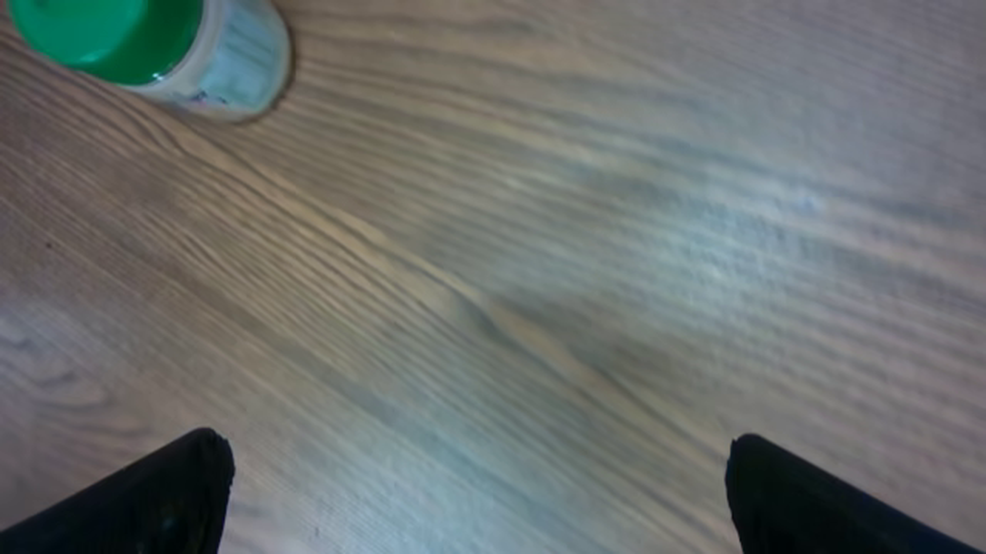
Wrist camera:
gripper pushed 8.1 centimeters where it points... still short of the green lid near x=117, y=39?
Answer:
yep
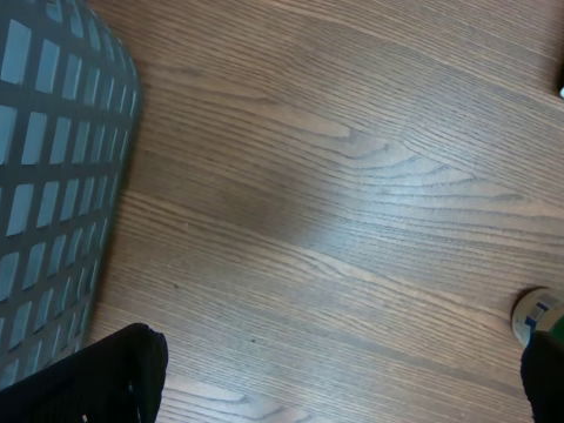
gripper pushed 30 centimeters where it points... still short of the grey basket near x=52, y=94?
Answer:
nope
